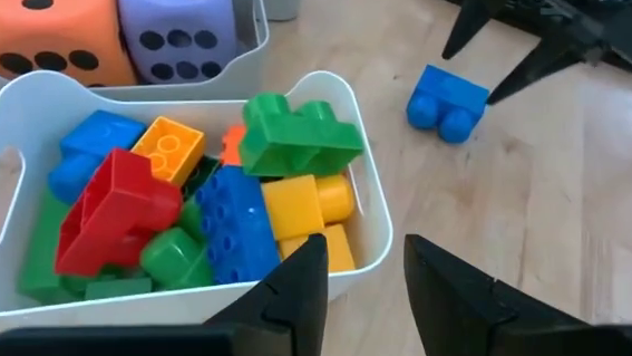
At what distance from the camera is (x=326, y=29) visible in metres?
0.400

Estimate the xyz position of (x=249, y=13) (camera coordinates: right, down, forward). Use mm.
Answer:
(-57, -140, 311)

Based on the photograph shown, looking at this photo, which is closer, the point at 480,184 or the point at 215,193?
the point at 215,193

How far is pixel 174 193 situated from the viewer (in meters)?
0.184

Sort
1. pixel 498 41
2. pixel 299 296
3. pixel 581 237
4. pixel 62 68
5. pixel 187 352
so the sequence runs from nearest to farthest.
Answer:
pixel 187 352
pixel 299 296
pixel 62 68
pixel 581 237
pixel 498 41

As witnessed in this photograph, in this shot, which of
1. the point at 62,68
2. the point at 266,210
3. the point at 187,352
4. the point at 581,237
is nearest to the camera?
the point at 187,352

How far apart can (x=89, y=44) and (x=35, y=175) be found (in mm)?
95

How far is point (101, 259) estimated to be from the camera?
0.179 m

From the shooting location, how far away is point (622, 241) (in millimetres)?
289

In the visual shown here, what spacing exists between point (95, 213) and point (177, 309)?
0.182 ft

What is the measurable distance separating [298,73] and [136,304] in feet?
0.857

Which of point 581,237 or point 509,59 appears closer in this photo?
point 581,237

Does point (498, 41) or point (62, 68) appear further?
point (498, 41)

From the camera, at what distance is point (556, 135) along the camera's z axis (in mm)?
351

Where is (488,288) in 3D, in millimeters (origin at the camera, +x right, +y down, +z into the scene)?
(34, 22, 69)

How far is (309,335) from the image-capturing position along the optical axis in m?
0.072

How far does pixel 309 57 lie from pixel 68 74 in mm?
208

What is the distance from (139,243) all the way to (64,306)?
4.6 centimetres

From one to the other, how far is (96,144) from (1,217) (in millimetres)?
96

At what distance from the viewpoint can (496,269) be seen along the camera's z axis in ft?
0.857

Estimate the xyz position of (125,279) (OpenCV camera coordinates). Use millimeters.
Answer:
(-99, 53, 190)

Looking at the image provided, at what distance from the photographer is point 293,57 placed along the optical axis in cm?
36.7

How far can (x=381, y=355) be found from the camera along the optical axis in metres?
0.218
